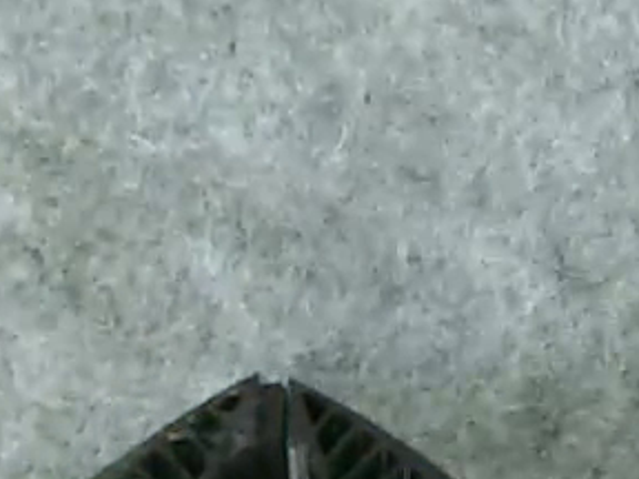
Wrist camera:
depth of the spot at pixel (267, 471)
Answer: 12.2 cm
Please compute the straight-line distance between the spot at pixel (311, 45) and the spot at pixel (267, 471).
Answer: 5.8 cm
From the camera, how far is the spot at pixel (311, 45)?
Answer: 13.9 cm
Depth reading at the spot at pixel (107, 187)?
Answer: 13.5 cm
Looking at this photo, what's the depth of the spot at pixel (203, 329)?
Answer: 13.7 cm
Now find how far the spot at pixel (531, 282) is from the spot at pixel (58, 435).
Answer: 6.9 cm
